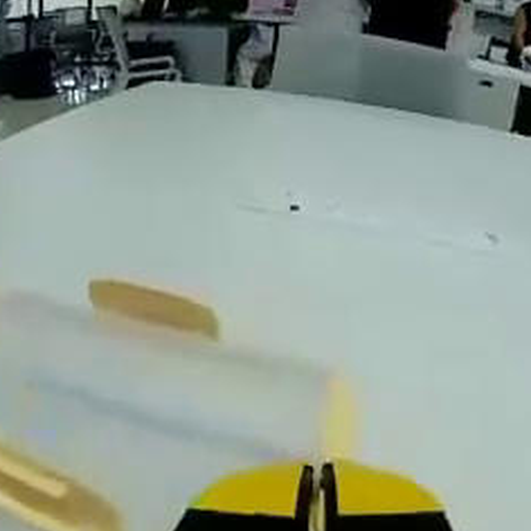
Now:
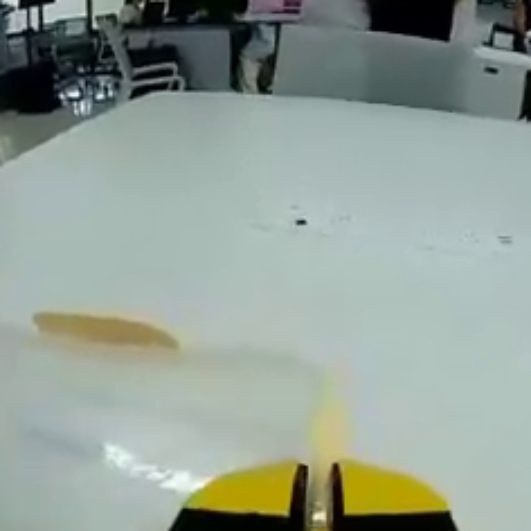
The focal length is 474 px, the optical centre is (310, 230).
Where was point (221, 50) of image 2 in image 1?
[219, 47]
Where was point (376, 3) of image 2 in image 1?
[375, 9]
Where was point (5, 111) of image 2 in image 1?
[0, 95]
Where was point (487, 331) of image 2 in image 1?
[474, 321]
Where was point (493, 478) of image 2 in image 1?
[480, 456]
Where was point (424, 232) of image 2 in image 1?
[415, 228]
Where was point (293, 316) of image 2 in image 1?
[287, 296]
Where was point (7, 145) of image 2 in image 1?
[0, 127]
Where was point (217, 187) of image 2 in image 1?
[214, 175]
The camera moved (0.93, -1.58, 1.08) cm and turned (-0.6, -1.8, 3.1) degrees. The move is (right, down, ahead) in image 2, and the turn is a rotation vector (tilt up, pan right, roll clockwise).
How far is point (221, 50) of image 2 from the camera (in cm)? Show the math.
Same point in image 1: (219, 47)
Lens distortion: too large to triangulate
Estimated depth ≈ 353.2 cm
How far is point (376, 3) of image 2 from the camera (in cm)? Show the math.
Same point in image 1: (375, 9)
Lens distortion: too large to triangulate
Estimated depth ≈ 197.9 cm
